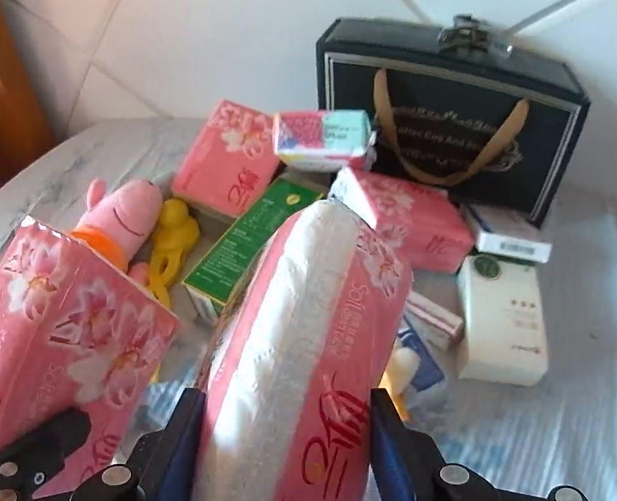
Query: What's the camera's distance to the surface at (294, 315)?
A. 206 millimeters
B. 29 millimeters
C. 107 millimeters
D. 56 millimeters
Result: C
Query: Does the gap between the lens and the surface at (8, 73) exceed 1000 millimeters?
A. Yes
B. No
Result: B
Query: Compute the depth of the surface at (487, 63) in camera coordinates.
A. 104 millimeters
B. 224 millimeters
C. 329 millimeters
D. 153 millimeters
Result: C
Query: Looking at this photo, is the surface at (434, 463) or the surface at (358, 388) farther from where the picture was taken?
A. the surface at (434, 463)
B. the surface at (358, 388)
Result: B
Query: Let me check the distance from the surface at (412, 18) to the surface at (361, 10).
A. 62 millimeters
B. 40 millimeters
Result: A
